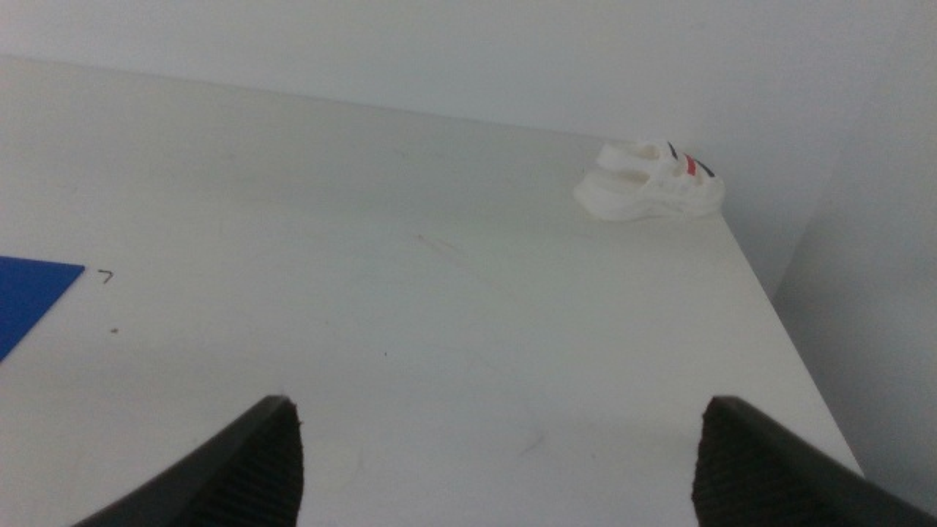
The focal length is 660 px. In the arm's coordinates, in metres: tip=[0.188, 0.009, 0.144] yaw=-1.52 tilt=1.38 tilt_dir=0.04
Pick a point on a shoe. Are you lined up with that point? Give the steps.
Shoe: pixel (647, 182)
Going straight down, the gripper lands: below the image
Gap right in the image: about 0.135 m
Gap up in the image: about 0.367 m
Image right, in the arm's axes = (cos(yaw), sin(yaw)) = (cos(-1.52), sin(-1.52)) = (0.051, -0.999)
Image up, in the arm's axes = (-sin(yaw), cos(yaw)) = (0.999, 0.051)
Move = gap right * image right + gap up * image up = 0.135 * (0.051, -0.999) + 0.367 * (0.999, 0.051) = (0.374, -0.116) m
New position = tip + move = (0.188, 0.009) + (0.374, -0.116) = (0.562, -0.107) m
Distance to move = sqrt(0.374^2 + (-0.116)^2) = 0.392 m
Lined up (within 0.02 m)? 0.392 >= 0.02, so no
